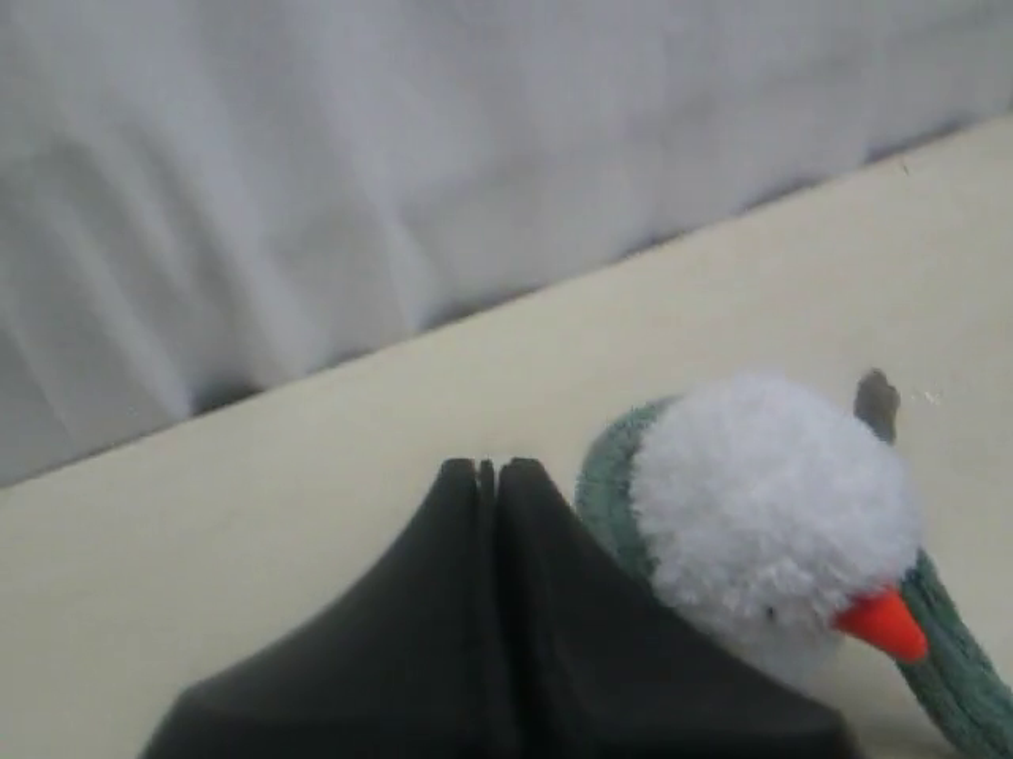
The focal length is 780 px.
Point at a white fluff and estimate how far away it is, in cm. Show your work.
Pixel: (779, 514)
Opposite edges: (659, 418), (856, 597)
Apparent size = √((856 - 659)² + (597 - 418)²) = 266 px
Actual size ≈ 10.4 cm
Distance = focal length × actual size / apparent size = 780 × 10.4 / 266 = 30.5 cm
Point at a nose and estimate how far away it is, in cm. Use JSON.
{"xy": [880, 620], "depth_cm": 27.8}
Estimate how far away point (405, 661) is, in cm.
6.2
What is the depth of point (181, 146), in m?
0.486
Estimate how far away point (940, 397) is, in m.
0.543
